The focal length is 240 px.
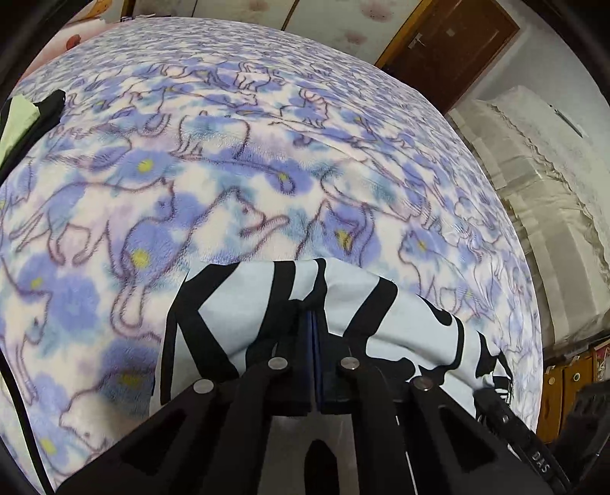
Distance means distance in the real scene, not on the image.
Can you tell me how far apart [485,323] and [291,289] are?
0.243m

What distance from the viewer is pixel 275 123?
222 mm

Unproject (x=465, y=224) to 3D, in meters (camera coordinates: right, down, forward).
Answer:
(0.241, -0.050, 0.286)

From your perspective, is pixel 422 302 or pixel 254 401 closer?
pixel 254 401

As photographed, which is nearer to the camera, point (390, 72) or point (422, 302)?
point (422, 302)

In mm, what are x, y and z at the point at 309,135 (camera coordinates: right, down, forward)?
(6, -134, 233)

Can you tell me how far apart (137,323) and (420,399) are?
134mm

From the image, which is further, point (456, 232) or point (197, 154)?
point (456, 232)

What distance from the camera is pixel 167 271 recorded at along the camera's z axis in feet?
0.387

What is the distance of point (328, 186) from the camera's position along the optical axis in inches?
7.79

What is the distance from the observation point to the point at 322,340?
3.96 inches

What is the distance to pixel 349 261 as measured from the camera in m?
0.169

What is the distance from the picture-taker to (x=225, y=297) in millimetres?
115

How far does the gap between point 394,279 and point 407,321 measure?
0.152ft

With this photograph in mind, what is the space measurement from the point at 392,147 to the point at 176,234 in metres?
0.311

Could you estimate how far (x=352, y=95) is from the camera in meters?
0.383

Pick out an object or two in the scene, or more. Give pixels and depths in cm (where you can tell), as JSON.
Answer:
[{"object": "flowered blanket", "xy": [229, 171], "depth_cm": 16.6}, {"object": "pale blue garment", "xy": [400, 324], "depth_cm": 13.9}, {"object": "brown door", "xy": [450, 50]}]

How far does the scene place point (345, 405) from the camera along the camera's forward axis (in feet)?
0.223
